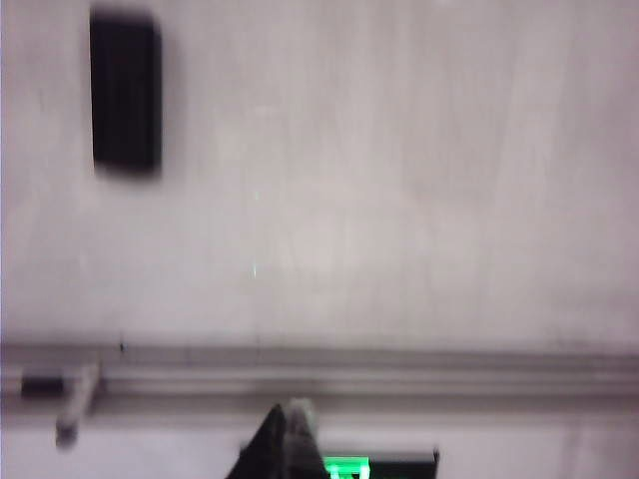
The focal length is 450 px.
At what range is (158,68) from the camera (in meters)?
0.397

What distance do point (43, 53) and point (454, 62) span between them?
0.360 metres

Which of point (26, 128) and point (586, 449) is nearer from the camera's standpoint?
point (26, 128)

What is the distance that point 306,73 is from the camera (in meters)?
0.409

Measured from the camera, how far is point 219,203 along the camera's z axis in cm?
43.6

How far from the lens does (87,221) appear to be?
431 mm

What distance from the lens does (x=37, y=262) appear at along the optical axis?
0.437 meters

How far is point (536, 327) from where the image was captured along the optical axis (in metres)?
0.504

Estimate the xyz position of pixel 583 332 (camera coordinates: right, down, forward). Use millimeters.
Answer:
(289, 106, 511)

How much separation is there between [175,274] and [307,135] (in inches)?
7.45

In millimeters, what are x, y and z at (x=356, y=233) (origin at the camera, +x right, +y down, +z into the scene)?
(32, -5, 456)

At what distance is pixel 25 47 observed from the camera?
0.386 metres

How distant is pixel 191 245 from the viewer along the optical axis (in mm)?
445

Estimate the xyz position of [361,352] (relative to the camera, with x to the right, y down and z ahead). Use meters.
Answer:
(0.040, 0.125, 0.493)

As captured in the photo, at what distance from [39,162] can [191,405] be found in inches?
10.33

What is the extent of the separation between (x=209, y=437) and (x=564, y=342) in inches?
15.98

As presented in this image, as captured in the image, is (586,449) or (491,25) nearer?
(491,25)

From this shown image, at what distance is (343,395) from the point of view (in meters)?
0.455

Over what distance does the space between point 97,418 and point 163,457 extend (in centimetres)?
10.9

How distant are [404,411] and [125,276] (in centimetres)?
30.4
